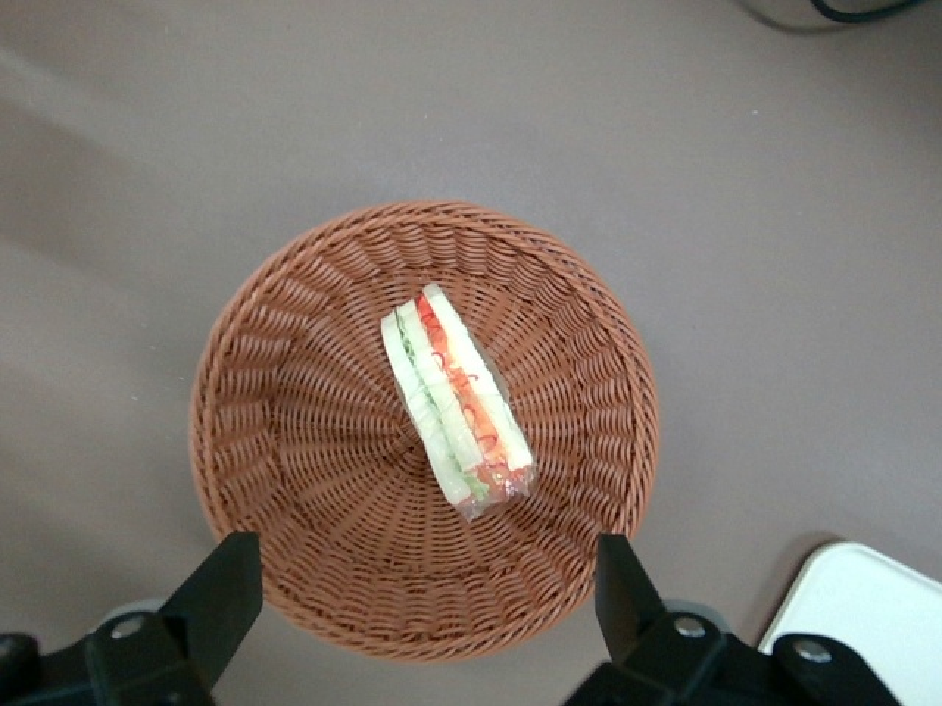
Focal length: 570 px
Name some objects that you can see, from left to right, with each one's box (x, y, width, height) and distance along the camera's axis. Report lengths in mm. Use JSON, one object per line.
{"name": "brown wicker basket", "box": [191, 202, 467, 460], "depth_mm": 395}
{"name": "wrapped sandwich", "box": [381, 284, 153, 235], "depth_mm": 285}
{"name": "white plastic object", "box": [759, 541, 183, 165], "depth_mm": 427}

